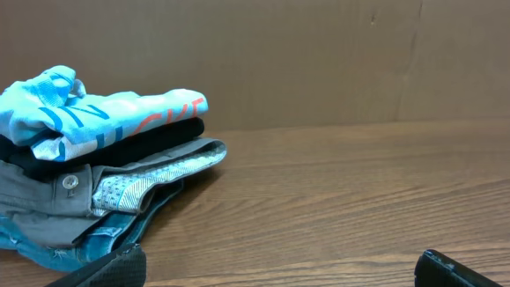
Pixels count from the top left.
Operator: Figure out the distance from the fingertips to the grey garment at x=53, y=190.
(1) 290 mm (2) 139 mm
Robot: 1
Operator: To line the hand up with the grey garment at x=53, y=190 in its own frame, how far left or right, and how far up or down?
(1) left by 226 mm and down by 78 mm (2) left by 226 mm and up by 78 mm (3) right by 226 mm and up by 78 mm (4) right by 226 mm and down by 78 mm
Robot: 1
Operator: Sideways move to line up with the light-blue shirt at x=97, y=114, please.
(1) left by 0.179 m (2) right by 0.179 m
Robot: 1
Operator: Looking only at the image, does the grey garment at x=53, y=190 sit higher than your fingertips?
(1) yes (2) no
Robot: 1
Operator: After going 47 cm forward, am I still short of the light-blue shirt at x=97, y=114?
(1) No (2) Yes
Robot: 1
